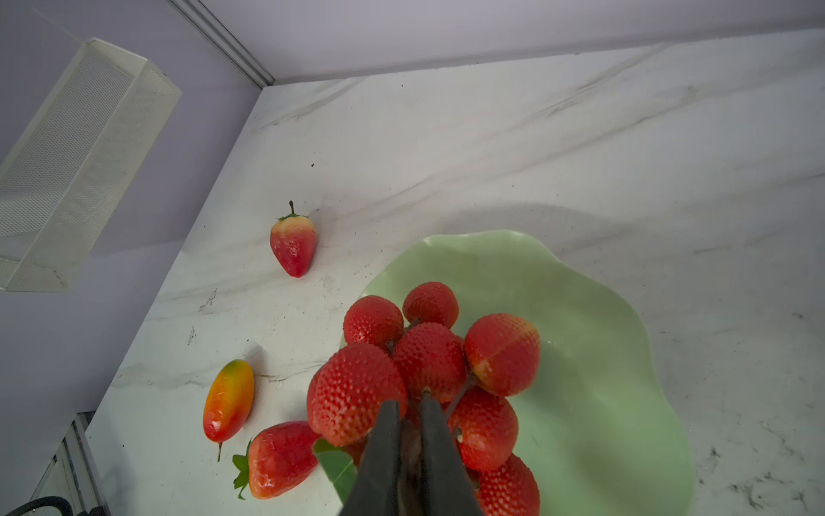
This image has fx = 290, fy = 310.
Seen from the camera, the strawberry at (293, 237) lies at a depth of 36.0cm.
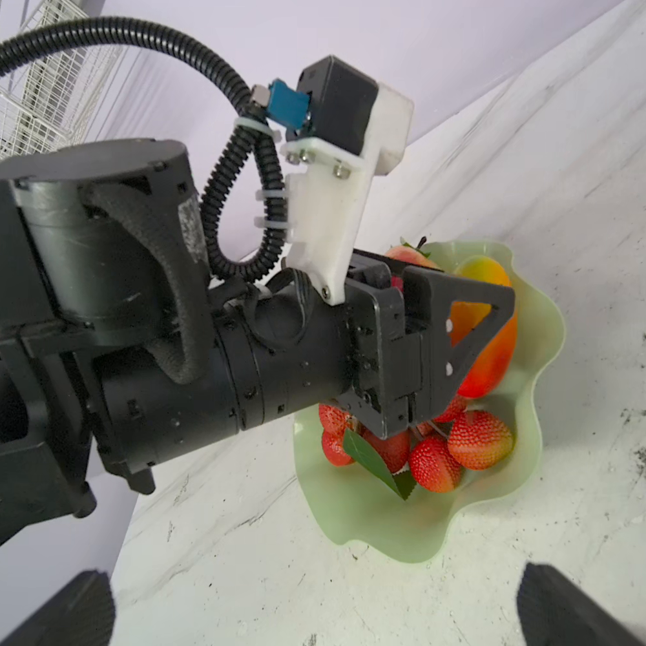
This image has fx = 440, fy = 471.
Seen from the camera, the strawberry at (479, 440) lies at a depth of 27.4cm.
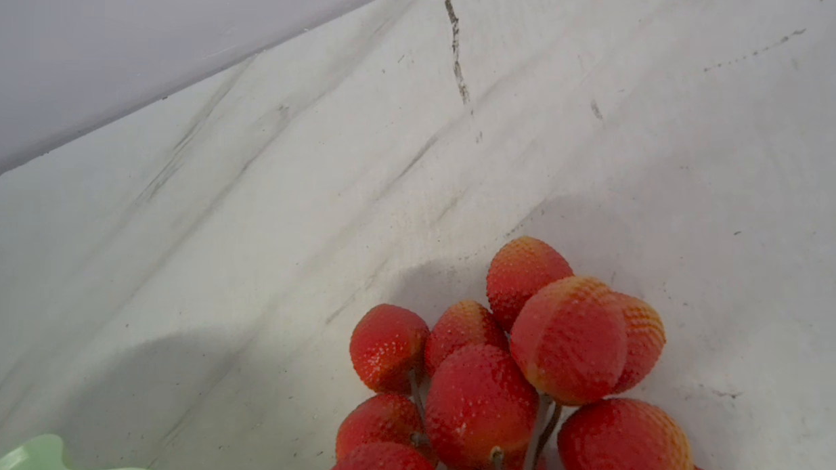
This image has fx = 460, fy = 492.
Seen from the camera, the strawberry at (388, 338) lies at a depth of 18.9cm.
